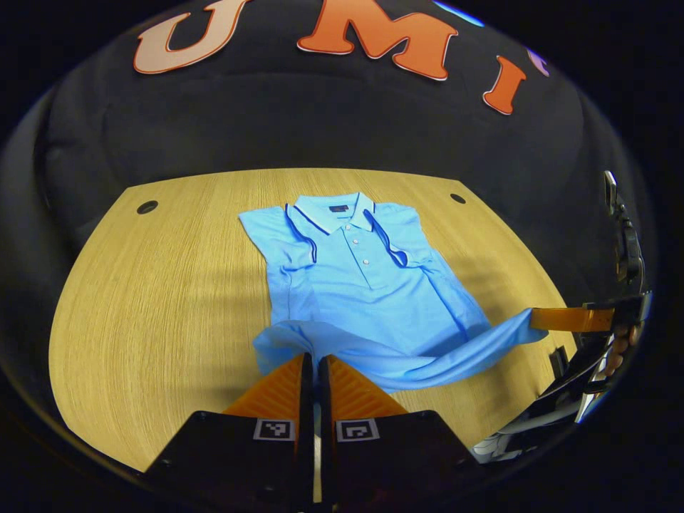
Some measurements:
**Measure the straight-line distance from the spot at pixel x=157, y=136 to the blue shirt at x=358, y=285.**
roughly 62.5 cm

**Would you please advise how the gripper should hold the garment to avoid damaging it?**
Pinch the hem gently, without yanking

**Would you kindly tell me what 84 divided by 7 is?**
84 divided by 7 is 12.

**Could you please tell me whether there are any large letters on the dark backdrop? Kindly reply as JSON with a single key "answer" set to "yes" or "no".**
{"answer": "yes"}

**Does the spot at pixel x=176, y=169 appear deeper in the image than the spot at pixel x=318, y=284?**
yes

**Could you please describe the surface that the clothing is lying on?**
It is lying on a light tabletop with a wood-grain look.

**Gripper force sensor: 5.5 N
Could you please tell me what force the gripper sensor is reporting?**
5.5 N

